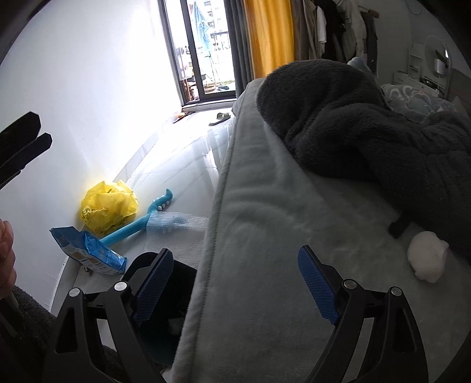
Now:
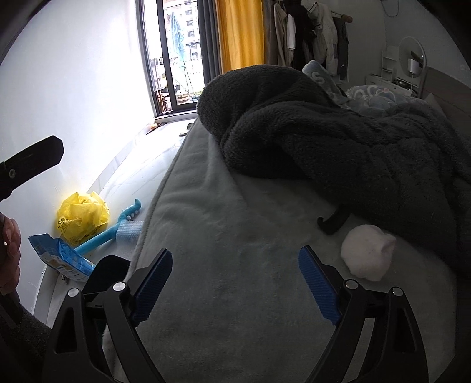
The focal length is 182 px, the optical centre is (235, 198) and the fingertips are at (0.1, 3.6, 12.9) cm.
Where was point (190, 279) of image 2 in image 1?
[287, 290]
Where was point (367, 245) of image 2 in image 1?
[431, 250]
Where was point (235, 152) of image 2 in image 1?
[313, 150]
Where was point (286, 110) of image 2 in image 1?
[368, 113]
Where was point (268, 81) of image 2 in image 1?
[337, 78]
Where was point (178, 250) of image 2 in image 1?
[268, 258]
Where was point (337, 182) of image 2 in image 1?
[406, 189]
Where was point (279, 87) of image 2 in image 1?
[345, 85]
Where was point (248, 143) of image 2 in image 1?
[328, 142]
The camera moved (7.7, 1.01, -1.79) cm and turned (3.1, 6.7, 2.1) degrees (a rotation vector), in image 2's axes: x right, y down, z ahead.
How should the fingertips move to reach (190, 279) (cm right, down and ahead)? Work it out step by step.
Same point in image 1: (287, 290)
Lens distortion: too large to triangulate
Depth by eye ≈ 16.1 cm
Right of the camera ≈ -4.4 cm
Down from the camera ≈ 7.9 cm
Offset = (right, down, depth) - fingertips = (-4.4, 7.9, 16.1) - (0.1, 3.6, 12.9) = (-4.5, 4.3, 3.2) cm
If I closed now, would that point be between the fingertips? no
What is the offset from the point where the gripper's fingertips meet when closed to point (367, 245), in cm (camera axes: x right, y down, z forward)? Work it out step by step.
Same point in image 1: (431, 250)
Lens distortion: too large to triangulate
Depth by eye ≈ 14.1 cm
Right of the camera ≈ 13.1 cm
Down from the camera ≈ 4.6 cm
Offset = (right, down, depth) - fingertips = (13.1, 4.6, 14.1) - (0.1, 3.6, 12.9) = (13.0, 1.0, 1.2) cm
If I closed now, would that point be between the fingertips? no
